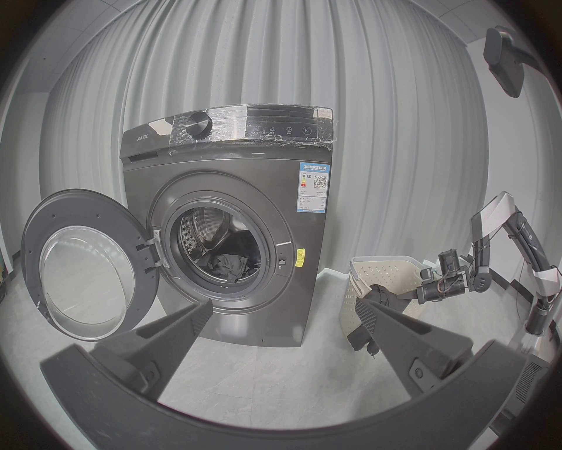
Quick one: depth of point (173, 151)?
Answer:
From the lens, point (173, 151) is about 0.300 meters away.
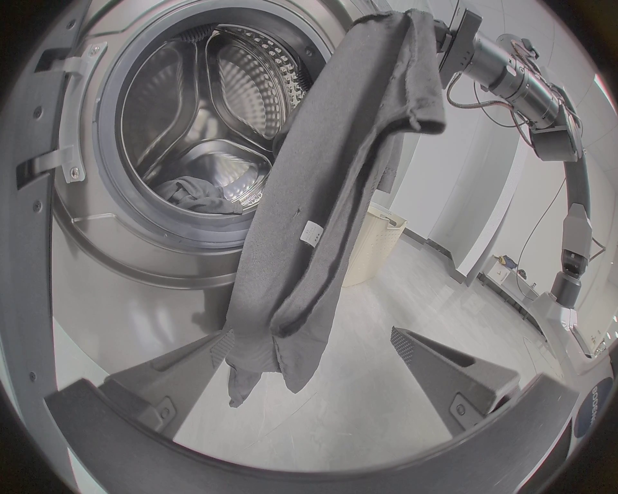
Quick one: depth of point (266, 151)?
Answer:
From the lens, point (266, 151) is about 0.479 meters away.
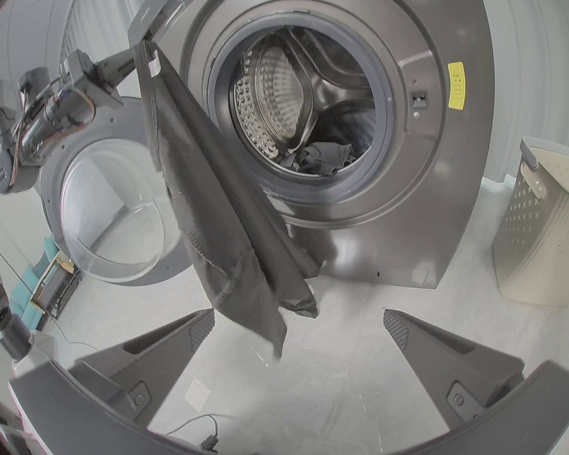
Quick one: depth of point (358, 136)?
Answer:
From the lens, point (358, 136) is about 0.505 meters away.
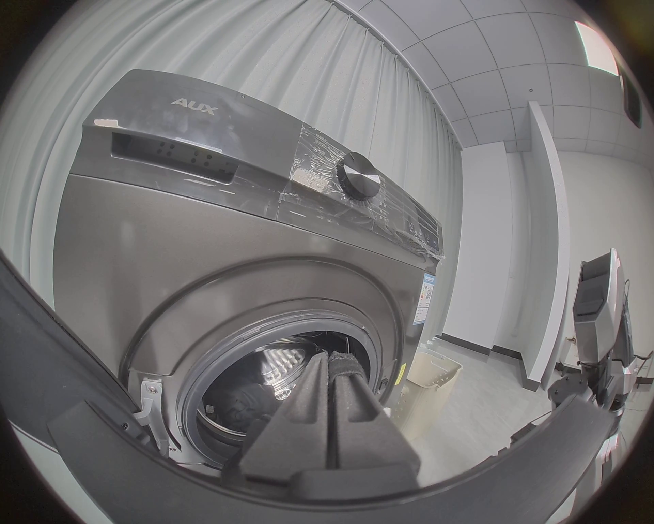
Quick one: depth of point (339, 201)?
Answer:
From the lens, point (339, 201) is about 0.189 meters away.
